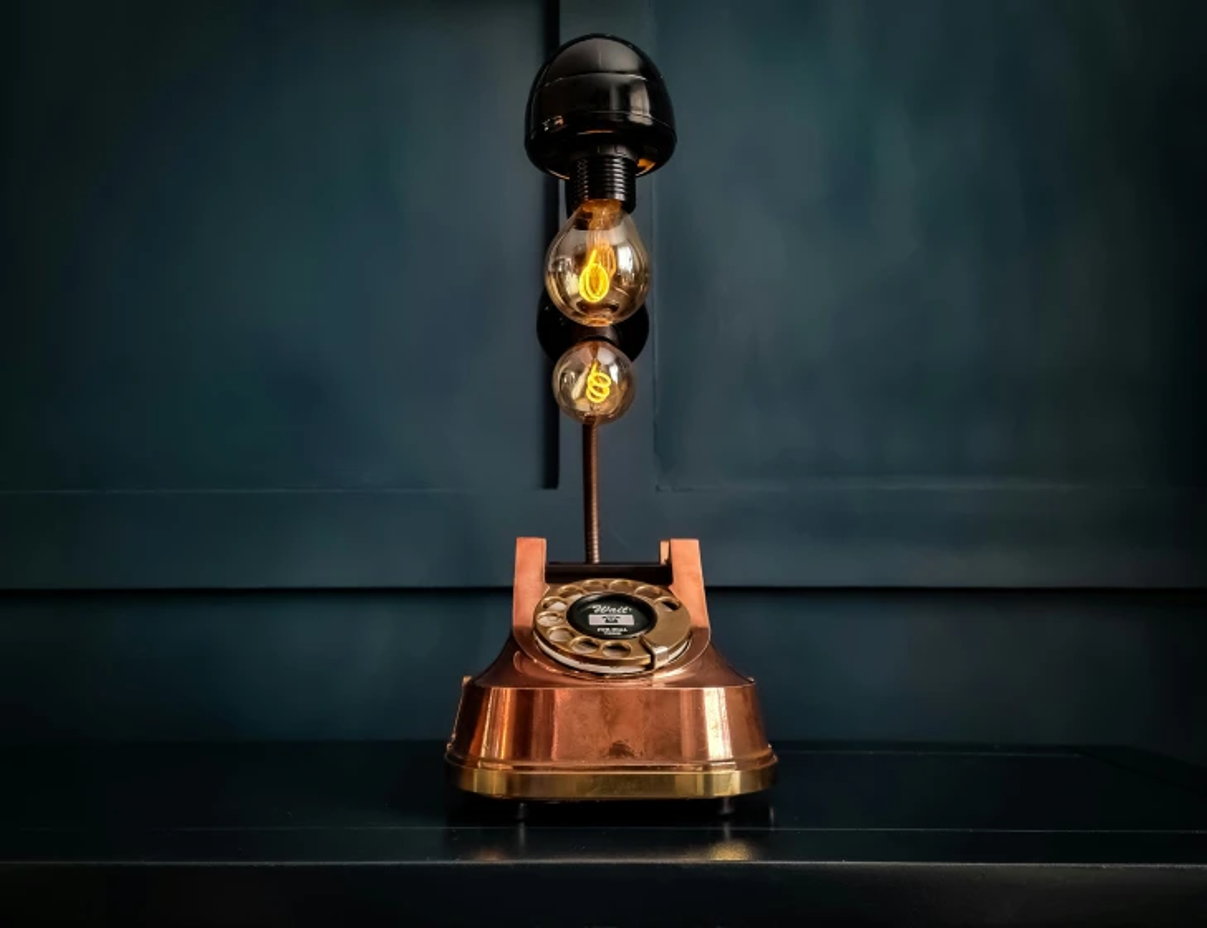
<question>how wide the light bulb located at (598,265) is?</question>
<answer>~57 mm</answer>
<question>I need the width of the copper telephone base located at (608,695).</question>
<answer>~148 mm</answer>
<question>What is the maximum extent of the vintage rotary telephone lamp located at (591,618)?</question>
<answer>~404 mm</answer>
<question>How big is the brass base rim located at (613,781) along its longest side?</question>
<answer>~156 mm</answer>
